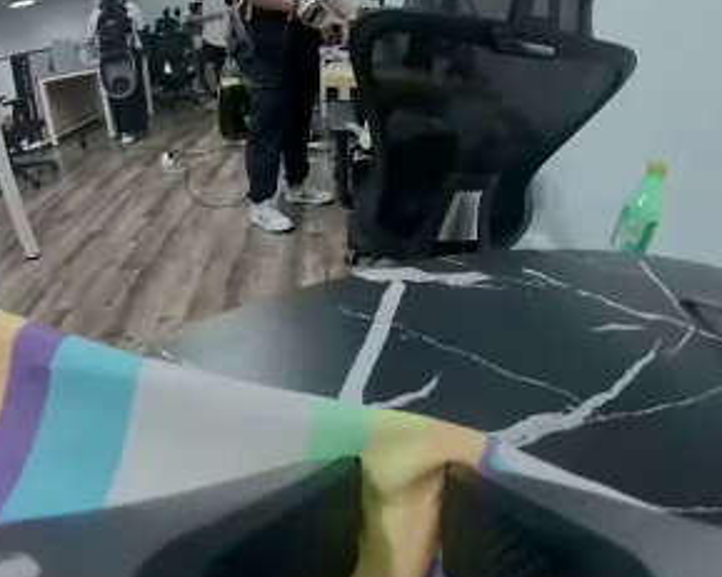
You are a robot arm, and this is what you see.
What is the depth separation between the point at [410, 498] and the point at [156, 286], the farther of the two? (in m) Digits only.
1.33

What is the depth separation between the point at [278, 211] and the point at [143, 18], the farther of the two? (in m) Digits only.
1.61

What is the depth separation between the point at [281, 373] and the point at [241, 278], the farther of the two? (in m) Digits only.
1.33

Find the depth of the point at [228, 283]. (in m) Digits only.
1.46

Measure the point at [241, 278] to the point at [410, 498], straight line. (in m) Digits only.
1.46

